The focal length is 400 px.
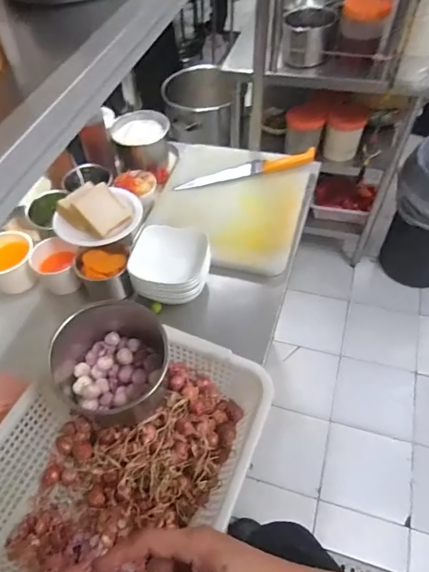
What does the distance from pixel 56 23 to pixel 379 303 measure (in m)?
1.72

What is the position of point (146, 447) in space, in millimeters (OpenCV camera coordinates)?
(-106, 252, 600)

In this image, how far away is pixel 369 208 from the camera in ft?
5.84

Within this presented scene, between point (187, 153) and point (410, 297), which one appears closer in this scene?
point (187, 153)

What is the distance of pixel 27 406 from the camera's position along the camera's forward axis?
1.952 feet

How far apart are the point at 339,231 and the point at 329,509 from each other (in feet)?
3.90

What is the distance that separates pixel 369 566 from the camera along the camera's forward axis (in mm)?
1225

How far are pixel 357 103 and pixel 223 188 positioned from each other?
0.80 metres

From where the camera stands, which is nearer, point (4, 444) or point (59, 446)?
point (4, 444)

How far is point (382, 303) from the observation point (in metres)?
1.83

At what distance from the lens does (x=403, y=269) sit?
1919 mm

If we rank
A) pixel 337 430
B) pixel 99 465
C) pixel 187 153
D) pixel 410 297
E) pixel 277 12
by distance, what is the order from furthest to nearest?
pixel 410 297 → pixel 337 430 → pixel 277 12 → pixel 187 153 → pixel 99 465

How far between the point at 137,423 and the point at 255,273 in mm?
446

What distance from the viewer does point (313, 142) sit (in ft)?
5.22

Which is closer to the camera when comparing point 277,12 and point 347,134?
point 277,12

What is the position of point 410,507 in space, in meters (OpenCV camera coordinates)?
(0.669, 0.761, 1.359)

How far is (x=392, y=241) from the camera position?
72.39 inches

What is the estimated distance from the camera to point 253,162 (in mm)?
1111

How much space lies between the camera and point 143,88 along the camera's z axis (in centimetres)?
242.8

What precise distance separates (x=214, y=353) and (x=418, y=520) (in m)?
1.20

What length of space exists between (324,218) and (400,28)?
82.7 centimetres

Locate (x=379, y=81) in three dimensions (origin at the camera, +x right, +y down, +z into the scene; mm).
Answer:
(494, -612, 1333)

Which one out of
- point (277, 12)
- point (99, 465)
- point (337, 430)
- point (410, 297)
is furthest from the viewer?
point (410, 297)
